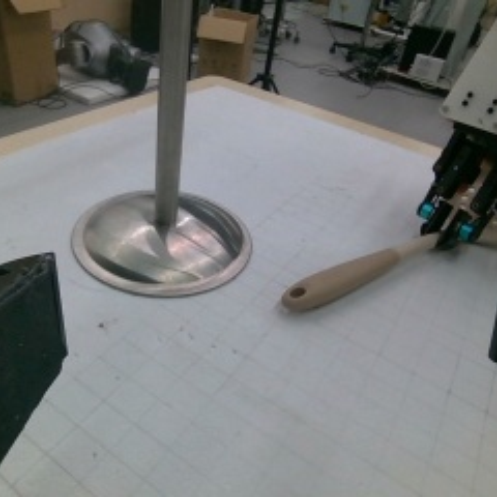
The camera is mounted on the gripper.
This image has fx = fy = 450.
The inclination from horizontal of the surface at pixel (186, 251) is 6°.
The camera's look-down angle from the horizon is 35°.
